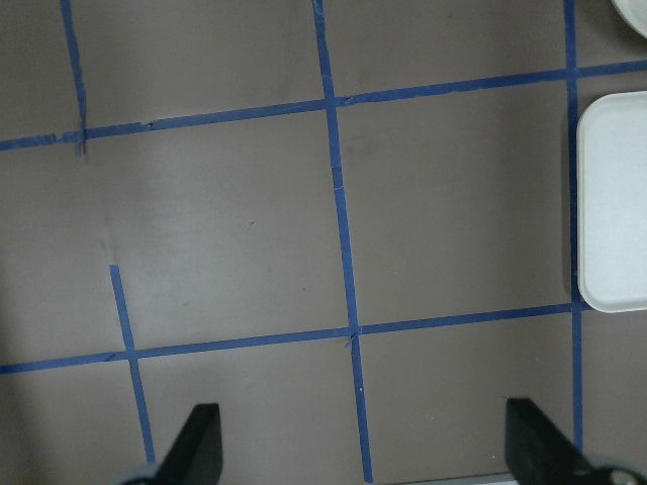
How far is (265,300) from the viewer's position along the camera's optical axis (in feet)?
1.66

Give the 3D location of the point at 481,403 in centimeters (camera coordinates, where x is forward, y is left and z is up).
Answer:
(52.8, -17.5, -18.1)

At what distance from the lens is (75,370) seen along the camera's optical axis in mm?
523

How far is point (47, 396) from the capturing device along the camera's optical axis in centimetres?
52.9

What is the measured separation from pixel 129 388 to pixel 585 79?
1.907ft

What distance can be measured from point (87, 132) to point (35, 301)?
19.3 cm

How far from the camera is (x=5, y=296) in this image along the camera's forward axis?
0.51 m

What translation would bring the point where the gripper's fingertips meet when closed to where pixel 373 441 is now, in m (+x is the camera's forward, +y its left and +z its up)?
(0.377, -0.043, -0.170)

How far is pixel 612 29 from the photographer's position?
45.5 centimetres

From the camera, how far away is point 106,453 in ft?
1.78

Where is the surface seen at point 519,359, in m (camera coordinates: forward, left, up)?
(0.518, -0.213, -0.129)

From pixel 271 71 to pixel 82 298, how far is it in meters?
0.31

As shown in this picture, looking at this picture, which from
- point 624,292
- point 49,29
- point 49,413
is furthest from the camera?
point 49,413

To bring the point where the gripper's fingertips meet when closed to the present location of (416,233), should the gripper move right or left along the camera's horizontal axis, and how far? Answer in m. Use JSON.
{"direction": "right", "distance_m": 0.083}

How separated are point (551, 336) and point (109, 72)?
536 mm

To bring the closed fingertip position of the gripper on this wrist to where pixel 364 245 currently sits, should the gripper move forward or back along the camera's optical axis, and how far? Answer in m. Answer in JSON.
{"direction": "forward", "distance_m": 0.336}

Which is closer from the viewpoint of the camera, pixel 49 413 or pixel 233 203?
pixel 233 203

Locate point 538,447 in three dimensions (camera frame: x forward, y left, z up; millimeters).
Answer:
(123, -56, -54)

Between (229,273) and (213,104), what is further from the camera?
(229,273)

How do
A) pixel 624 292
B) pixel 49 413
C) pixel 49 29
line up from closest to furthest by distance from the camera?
pixel 49 29
pixel 624 292
pixel 49 413

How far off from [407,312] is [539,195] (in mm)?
183

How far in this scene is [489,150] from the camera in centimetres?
47.7

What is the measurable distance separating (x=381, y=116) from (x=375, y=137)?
0.02 meters

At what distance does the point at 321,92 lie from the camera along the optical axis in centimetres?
46.8

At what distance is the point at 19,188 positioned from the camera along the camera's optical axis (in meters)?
0.49

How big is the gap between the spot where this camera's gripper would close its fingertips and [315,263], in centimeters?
34.2
